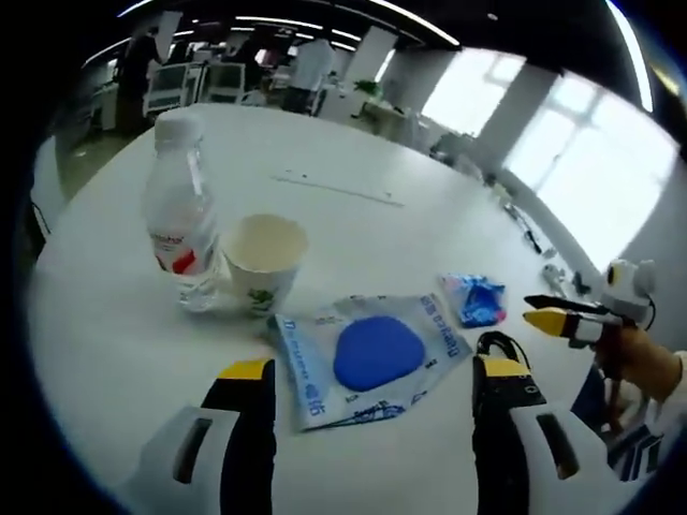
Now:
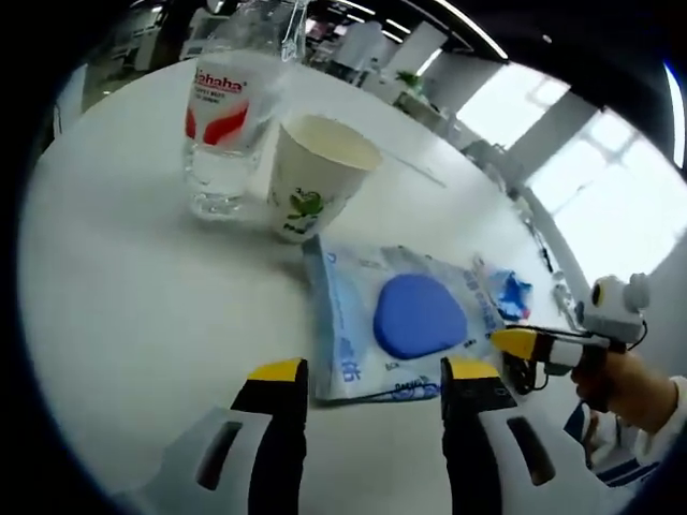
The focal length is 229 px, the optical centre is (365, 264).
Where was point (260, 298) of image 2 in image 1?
hidden
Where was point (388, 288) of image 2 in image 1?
[344, 335]
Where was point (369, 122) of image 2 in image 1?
[324, 160]
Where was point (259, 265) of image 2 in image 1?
[241, 340]
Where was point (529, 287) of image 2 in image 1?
[502, 288]
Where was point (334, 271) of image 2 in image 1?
[294, 336]
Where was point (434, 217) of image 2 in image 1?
[392, 248]
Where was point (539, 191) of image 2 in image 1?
[517, 170]
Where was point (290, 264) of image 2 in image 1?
[261, 333]
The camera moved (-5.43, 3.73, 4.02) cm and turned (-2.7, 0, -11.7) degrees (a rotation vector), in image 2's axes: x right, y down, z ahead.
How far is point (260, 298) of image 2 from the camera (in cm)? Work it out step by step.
Same point in image 1: hidden, so can't triangulate
Depth: about 13.4 cm
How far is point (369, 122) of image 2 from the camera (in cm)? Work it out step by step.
Same point in image 1: (324, 160)
Lens distortion: too large to triangulate
Depth: about 45.8 cm
